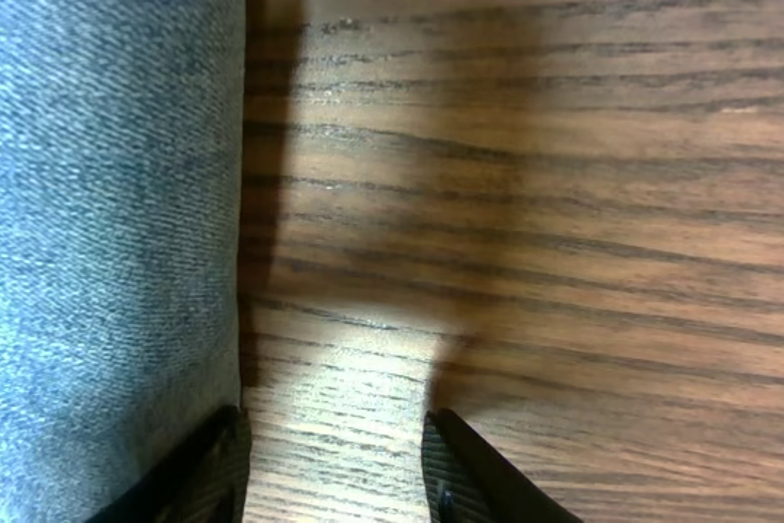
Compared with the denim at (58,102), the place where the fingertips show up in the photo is lower.
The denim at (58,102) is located 2.9 in from the end effector's fingertips.
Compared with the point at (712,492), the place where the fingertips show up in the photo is higher.
